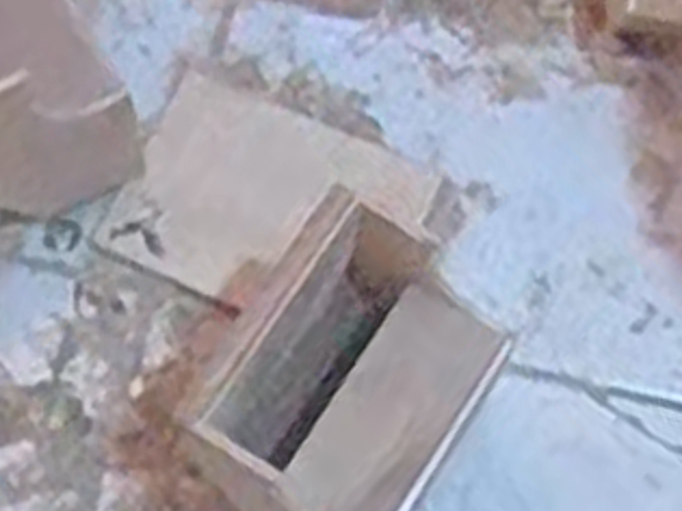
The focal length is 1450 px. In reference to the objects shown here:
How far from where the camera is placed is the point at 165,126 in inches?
23.74

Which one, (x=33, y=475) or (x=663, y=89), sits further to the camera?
(x=663, y=89)

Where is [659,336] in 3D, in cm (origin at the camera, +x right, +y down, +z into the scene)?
(12.6, 3.2, 59.3)

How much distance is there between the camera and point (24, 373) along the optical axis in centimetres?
56.4

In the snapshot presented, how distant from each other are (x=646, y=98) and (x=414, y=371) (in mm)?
197

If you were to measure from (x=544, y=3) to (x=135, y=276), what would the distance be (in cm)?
22.1

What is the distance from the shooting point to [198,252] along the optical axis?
1.913ft

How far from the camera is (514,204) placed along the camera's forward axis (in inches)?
24.05

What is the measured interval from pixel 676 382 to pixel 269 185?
17.9 centimetres

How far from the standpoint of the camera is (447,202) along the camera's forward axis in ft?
1.989

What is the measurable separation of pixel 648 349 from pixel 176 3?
0.821 ft

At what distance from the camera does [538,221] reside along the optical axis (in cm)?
60.9

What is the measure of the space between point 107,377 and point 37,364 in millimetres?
28

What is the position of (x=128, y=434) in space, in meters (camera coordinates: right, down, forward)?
(-0.082, 0.069, 0.557)

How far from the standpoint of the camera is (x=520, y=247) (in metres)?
0.603

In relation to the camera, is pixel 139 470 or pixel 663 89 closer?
pixel 139 470

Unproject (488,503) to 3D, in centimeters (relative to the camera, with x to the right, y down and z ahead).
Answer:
(5.5, 9.3, 55.7)

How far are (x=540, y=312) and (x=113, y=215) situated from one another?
0.177m

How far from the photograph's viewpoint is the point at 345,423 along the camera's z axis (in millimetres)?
499

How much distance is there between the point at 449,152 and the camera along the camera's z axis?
0.616 m

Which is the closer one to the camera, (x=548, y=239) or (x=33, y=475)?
(x=33, y=475)
